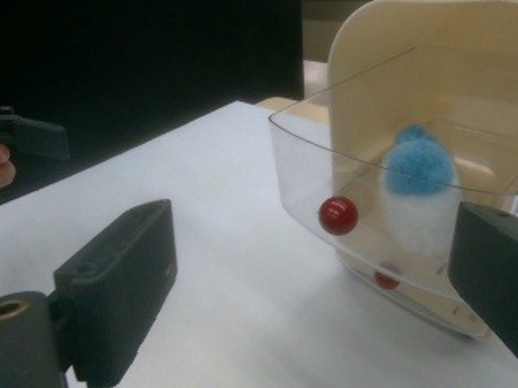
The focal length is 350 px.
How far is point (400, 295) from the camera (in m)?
0.25
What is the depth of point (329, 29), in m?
1.89
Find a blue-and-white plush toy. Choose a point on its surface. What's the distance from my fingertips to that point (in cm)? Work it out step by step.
Where the fingertips would meet: at (307, 214), depth ≈ 11.2 cm
Blue-and-white plush toy: at (420, 214), depth ≈ 13.5 cm
Ahead = object depth - fingertip depth = 13.5 - 11.2 = 2.3 cm
Right of the fingertips ≈ 4.5 cm
Down from the fingertips ≈ 0.1 cm
Distance = sqrt(ahead^2 + right^2 + down^2) = sqrt(2.3^2 + 4.5^2 + 0.1^2) = 5.1 cm
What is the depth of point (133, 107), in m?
0.87
